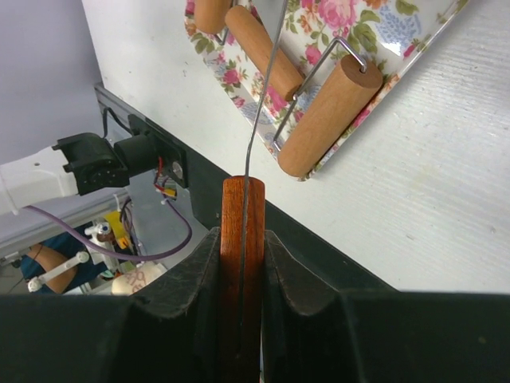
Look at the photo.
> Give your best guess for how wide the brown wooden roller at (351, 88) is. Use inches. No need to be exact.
The brown wooden roller at (351, 88): about 1 inch.
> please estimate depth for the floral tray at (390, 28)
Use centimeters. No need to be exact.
Close to 20 centimeters.
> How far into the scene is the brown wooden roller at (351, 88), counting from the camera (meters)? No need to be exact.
Roughly 0.21 meters from the viewpoint.
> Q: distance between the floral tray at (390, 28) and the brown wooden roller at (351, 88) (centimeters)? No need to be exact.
It's about 4 centimeters.
